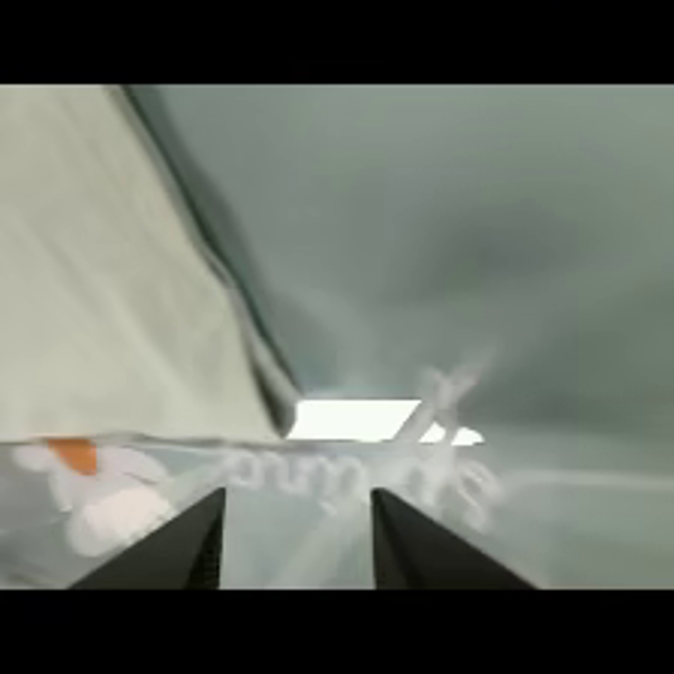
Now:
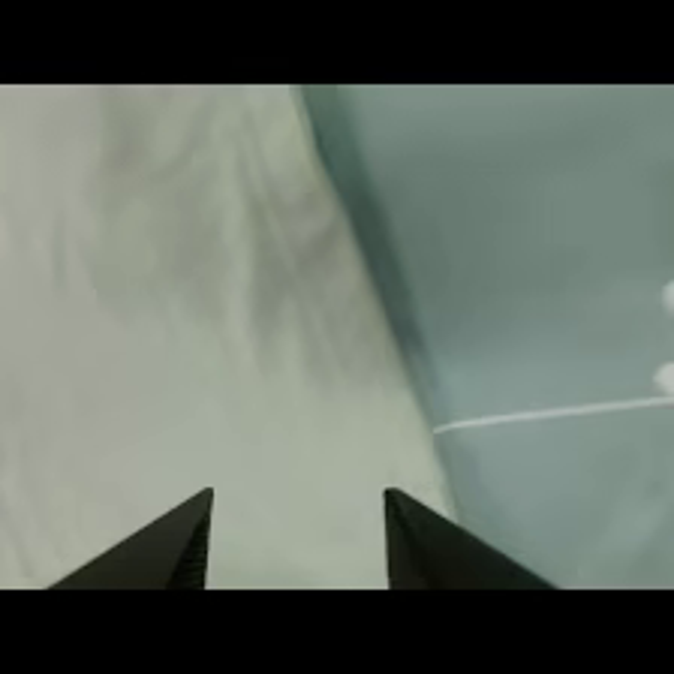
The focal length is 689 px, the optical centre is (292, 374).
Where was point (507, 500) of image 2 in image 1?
[603, 559]
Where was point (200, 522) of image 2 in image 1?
on the gripper
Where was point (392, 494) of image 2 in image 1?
on the gripper
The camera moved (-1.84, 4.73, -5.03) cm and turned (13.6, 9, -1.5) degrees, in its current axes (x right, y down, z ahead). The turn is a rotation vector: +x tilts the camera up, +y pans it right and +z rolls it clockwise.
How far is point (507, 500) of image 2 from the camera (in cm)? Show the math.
Same point in image 1: (603, 559)
Lens distortion: small
With the camera's turn undone = (603, 559) rotated by (-13.6, -9, 1.5) degrees = (496, 740)
Disparity in y = 740 − 500 = 240 px
Pixels from centre = 740 − 374 = 366 px
Depth = (focal length × move down − pixels from centre × move ahead) / disparity = (689 × 4.73 − 366 × (-5.03)) / 240 = (3258.97 − (-1840.98)) / 240 = 5099.95 / 240 = 21.2 cm
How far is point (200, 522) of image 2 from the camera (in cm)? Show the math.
Same point in image 1: it moves with the camera, so can't triangulate
Depth ≈ 17.2 cm
